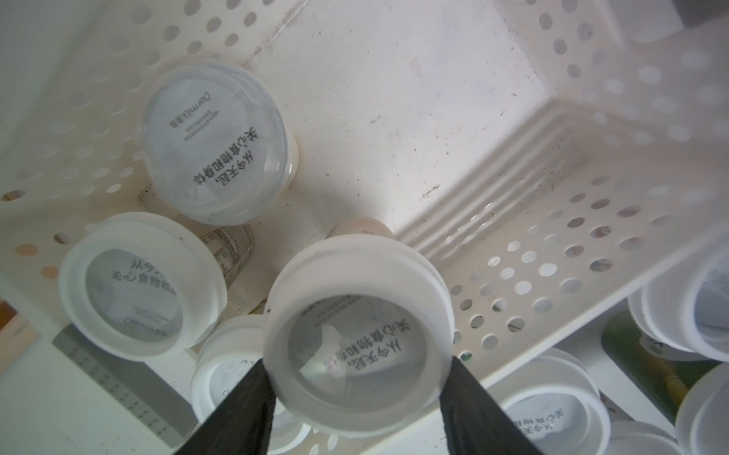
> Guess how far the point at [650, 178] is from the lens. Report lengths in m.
0.127 meters
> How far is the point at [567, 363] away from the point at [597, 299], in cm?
4.5 centimeters
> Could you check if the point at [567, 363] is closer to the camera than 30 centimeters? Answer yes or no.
yes
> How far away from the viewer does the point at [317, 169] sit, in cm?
17.7 centimeters
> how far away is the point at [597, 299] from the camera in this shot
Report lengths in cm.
10.7 centimeters
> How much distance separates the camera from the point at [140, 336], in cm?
12.9 centimeters
